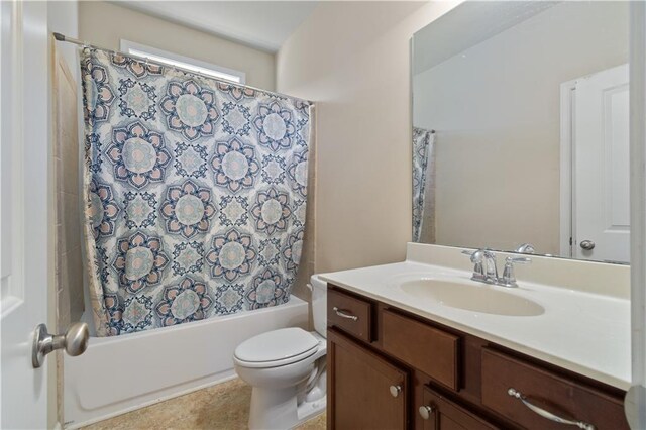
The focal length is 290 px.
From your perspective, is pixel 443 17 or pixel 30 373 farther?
pixel 443 17

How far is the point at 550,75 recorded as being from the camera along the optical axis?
991mm

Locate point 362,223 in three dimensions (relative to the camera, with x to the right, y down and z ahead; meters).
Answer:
(0.24, 0.05, 1.74)

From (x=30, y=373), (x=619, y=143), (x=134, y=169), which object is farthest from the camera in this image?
(x=134, y=169)

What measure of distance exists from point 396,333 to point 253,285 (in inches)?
55.0

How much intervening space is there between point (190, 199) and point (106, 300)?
2.30 feet

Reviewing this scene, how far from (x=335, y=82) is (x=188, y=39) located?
143cm

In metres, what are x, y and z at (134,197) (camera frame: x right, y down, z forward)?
(-1.05, -0.10, 1.60)

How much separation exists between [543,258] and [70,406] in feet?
7.29

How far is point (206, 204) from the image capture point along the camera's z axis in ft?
5.96

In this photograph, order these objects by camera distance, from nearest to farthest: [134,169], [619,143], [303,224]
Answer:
[619,143], [134,169], [303,224]

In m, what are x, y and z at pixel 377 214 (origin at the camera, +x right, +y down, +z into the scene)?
(0.31, 0.00, 1.64)

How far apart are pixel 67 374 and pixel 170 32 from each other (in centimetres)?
247

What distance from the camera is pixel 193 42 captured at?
8.02 ft

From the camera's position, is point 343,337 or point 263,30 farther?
point 263,30

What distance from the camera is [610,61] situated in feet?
2.84

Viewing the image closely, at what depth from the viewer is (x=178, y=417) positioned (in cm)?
152

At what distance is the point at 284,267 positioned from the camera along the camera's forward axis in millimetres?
2158

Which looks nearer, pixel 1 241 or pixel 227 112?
pixel 1 241

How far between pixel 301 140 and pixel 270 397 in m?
1.66

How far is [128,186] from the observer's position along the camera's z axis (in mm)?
1580

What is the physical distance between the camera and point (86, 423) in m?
1.46

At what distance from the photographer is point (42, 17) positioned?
520 millimetres
